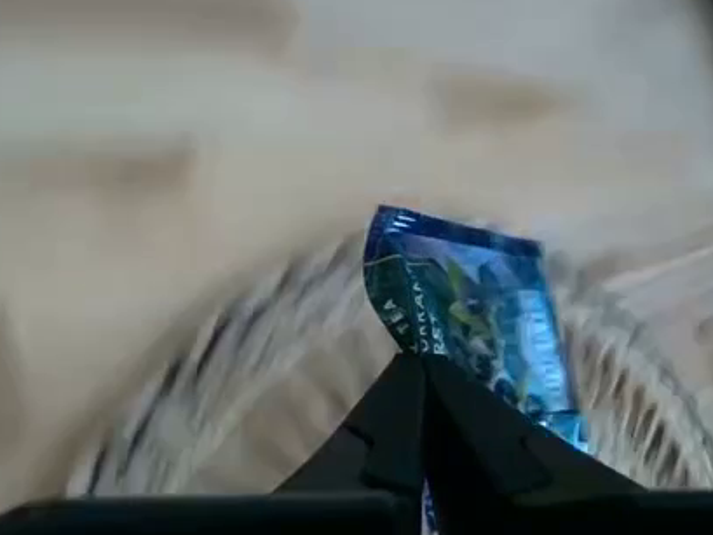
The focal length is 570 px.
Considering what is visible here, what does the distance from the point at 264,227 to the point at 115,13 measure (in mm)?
92

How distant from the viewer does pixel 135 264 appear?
0.622 ft

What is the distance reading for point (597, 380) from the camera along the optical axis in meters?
0.29

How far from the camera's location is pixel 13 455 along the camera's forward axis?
157 millimetres

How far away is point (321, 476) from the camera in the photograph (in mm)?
61

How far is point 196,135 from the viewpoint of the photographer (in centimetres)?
21.1

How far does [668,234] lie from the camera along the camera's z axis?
374 millimetres

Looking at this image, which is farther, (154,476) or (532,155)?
(532,155)

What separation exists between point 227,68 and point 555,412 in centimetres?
17.4

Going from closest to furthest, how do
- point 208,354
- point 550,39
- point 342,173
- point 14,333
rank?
point 14,333 → point 208,354 → point 342,173 → point 550,39

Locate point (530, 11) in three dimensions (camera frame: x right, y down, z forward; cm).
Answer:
(10.9, -15.9, 35.0)

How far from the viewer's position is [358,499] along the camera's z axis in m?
0.04

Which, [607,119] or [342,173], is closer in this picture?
[342,173]

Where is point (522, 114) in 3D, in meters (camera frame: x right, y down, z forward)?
(0.094, -0.087, 0.320)

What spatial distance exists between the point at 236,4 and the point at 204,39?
0.96 inches

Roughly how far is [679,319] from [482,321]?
28.5 centimetres

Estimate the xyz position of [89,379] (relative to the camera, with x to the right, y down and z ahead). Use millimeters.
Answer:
(-80, 34, 172)

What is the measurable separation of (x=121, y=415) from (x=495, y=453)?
0.14 meters

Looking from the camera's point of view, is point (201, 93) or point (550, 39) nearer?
point (201, 93)

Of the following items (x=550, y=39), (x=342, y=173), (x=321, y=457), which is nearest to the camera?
(x=321, y=457)

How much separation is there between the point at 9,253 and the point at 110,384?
5.0cm

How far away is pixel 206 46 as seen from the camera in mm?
223

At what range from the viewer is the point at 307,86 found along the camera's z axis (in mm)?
244
